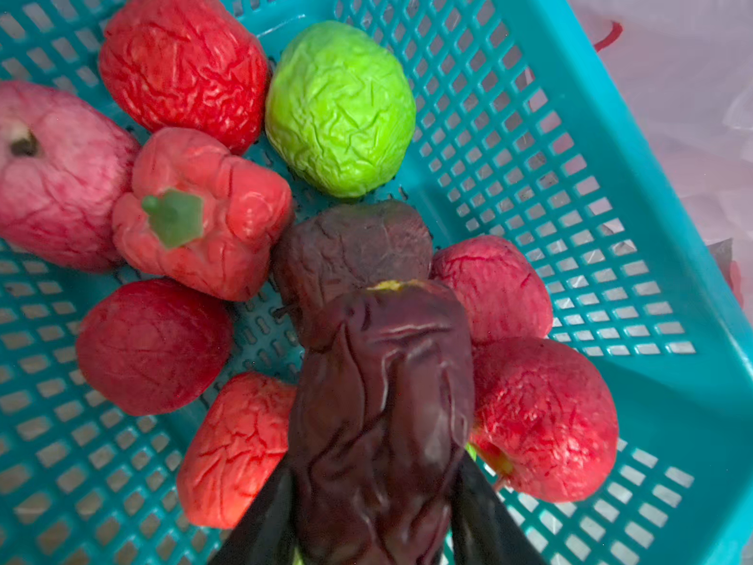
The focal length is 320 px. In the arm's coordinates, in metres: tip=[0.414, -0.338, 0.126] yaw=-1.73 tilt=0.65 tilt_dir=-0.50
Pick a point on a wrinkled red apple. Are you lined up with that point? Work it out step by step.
Wrinkled red apple: at (30, 159)
Where the gripper would land if it went straight down: (378, 465)
Offset right in the picture ≈ -0.121 m
Offset up in the picture ≈ 0.096 m
Picture right, in the arm's axes = (cos(yaw), sin(yaw)) = (cos(-1.73), sin(-1.73)) = (-0.159, -0.987)
Picture up, in the arm's axes = (-sin(yaw), cos(yaw)) = (0.987, -0.159)
Move = offset right × picture right + offset up × picture up = -0.121 × (-0.159, -0.987) + 0.096 × (0.987, -0.159) = (0.114, 0.104) m
Target = tip + move = (0.414, -0.338) + (0.114, 0.104) = (0.528, -0.234) m
Distance to move = √(0.114² + 0.104²) = 0.154 m
Lined up (within 0.02 m)? 0.154 ≥ 0.02, so no
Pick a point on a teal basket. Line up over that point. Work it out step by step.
Teal basket: at (529, 163)
Where the gripper would land if it went straight down: (378, 465)
Offset right in the picture ≈ 0.100 m
Offset up in the picture ≈ 0.124 m
Picture right, in the arm's axes = (cos(yaw), sin(yaw)) = (cos(-1.73), sin(-1.73)) = (-0.159, -0.987)
Picture up, in the arm's axes = (-sin(yaw), cos(yaw)) = (0.987, -0.159)
Move = offset right × picture right + offset up × picture up = 0.100 × (-0.159, -0.987) + 0.124 × (0.987, -0.159) = (0.106, -0.118) m
Target = tip + move = (0.414, -0.338) + (0.106, -0.118) = (0.520, -0.456) m
Distance to move = √(0.106² + (-0.118)²) = 0.159 m
Lined up to begin with (within 0.02 m)? 0.159 ≥ 0.02, so no
